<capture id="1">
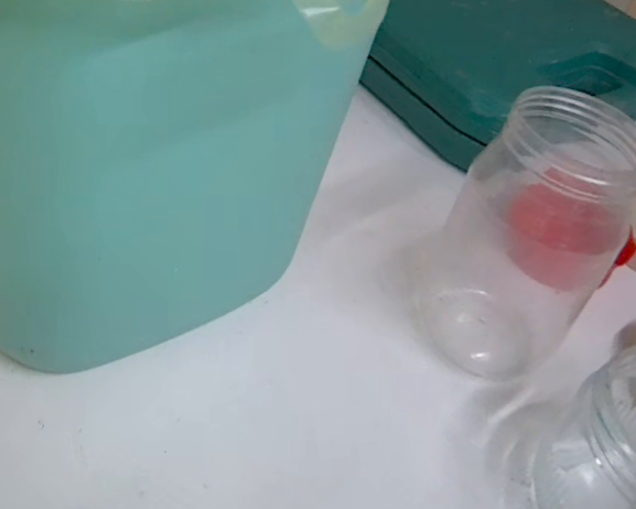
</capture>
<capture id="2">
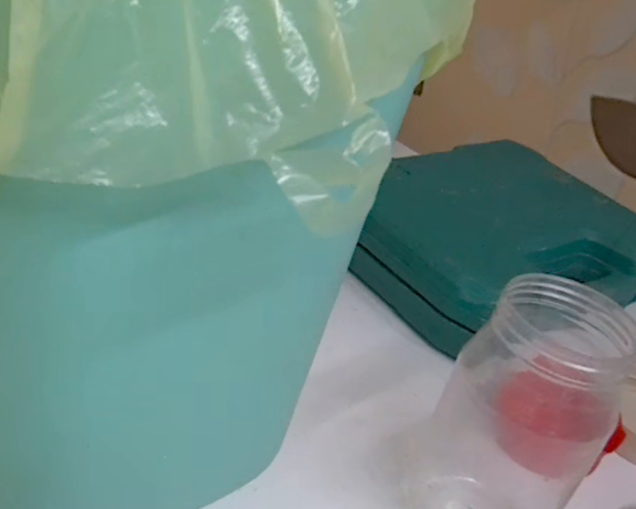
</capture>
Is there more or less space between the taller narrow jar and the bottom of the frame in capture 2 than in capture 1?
Less

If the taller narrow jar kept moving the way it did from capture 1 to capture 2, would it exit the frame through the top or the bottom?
The bottom

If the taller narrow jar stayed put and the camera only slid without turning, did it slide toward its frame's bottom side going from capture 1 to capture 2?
No

